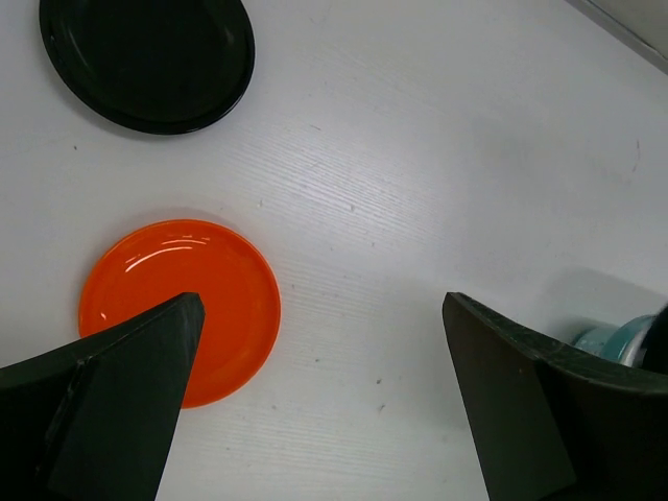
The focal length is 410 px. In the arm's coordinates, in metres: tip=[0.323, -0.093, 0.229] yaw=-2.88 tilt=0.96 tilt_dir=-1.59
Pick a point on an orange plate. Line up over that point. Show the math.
Orange plate: at (165, 260)
Spot straight below the gripper: (236, 280)
Gap right in the picture ≈ -0.057 m
Gap up in the picture ≈ 0.017 m
Picture right, in the arm's axes = (cos(yaw), sin(yaw)) = (cos(-2.88), sin(-2.88)) = (-0.966, -0.259)
Picture up, in the arm's axes = (-sin(yaw), cos(yaw)) = (0.259, -0.966)
Move = gap right × picture right + gap up × picture up = -0.057 × (-0.966, -0.259) + 0.017 × (0.259, -0.966) = (0.059, -0.002) m
Target = tip + move = (0.323, -0.093) + (0.059, -0.002) = (0.382, -0.095) m
Distance to move = √(0.059² + (-0.002)²) = 0.059 m
Lined up already (within 0.02 m)? 0.059 ≥ 0.02, so no
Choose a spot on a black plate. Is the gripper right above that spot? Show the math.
Black plate: at (161, 67)
Spot straight below the gripper: (236, 280)
Gap right in the picture ≈ -0.061 m
Gap up in the picture ≈ 0.171 m
Picture right, in the arm's axes = (cos(yaw), sin(yaw)) = (cos(-2.88), sin(-2.88)) = (-0.966, -0.259)
Picture up, in the arm's axes = (-sin(yaw), cos(yaw)) = (0.259, -0.966)
Move = gap right × picture right + gap up × picture up = -0.061 × (-0.966, -0.259) + 0.171 × (0.259, -0.966) = (0.103, -0.149) m
Target = tip + move = (0.323, -0.093) + (0.103, -0.149) = (0.426, -0.242) m
Distance to move = √(0.103² + (-0.149)²) = 0.181 m
Lined up (within 0.02 m)? 0.181 ≥ 0.02, so no
